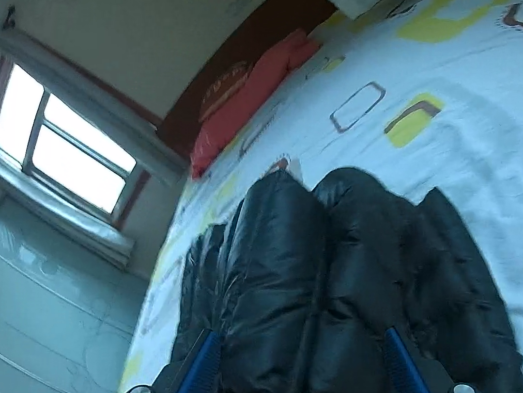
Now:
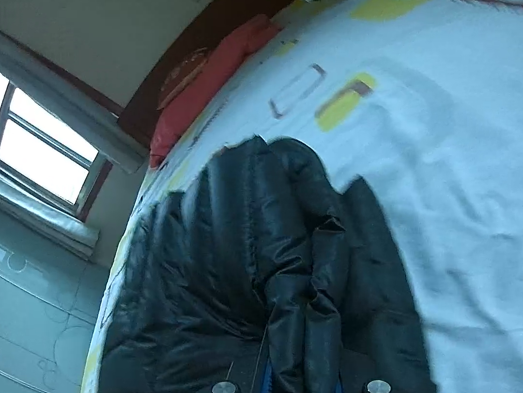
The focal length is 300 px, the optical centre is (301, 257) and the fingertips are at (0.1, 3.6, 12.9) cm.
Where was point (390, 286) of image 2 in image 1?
[476, 281]
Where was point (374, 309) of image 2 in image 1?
[466, 301]
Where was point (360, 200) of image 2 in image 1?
[440, 209]
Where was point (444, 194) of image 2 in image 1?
[518, 205]
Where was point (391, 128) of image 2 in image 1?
[463, 146]
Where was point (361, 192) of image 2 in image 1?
[440, 203]
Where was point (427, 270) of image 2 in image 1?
[509, 267]
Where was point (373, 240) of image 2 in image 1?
[457, 243]
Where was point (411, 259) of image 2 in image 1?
[495, 258]
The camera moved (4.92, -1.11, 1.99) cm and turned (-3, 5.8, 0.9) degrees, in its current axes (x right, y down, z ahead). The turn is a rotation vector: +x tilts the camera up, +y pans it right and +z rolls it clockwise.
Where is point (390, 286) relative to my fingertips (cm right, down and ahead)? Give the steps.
In image 1: (476, 281)
Lens distortion: too large to triangulate
Depth ≈ 14.7 cm
Right of the camera ≈ 4.5 cm
Down from the camera ≈ 1.5 cm
Offset = (right, down, depth) - fingertips = (4.5, 1.5, 14.7) - (0.1, 3.6, 12.9) = (4.4, -2.1, 1.8) cm
Would the fingertips close on that exact spot? no
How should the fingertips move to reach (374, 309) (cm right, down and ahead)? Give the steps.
In image 1: (466, 301)
Lens distortion: too large to triangulate
Depth ≈ 13.9 cm
Right of the camera = (x - centre x) × depth / focal length = (374 - 301) × 13.9 / 300 = 3.4 cm
Down from the camera = (y - centre y) × depth / focal length = (309 - 257) × 13.9 / 300 = 2.4 cm
Offset = (right, down, depth) - fingertips = (3.4, 2.4, 13.9) - (0.1, 3.6, 12.9) = (3.3, -1.2, 1.0) cm
Would the fingertips close on that exact spot? maybe
